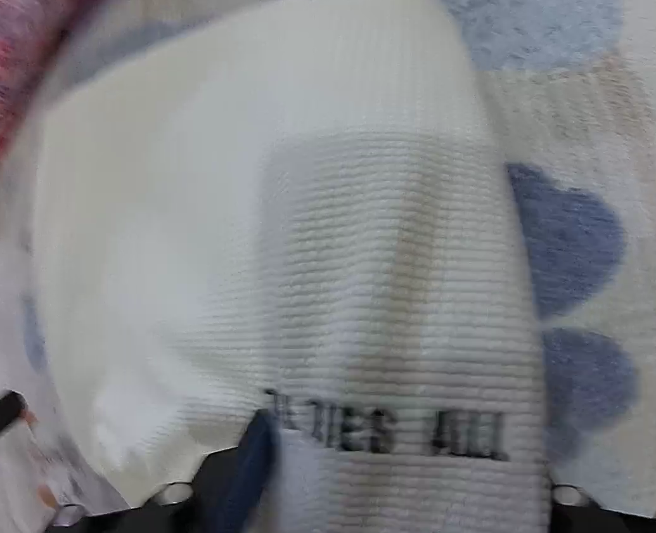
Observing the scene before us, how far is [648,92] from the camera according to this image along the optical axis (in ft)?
0.414

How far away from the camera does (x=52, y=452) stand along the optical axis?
0.349m

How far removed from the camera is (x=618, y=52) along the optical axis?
0.133m

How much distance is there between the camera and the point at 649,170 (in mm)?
125

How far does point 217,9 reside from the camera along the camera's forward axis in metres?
0.189
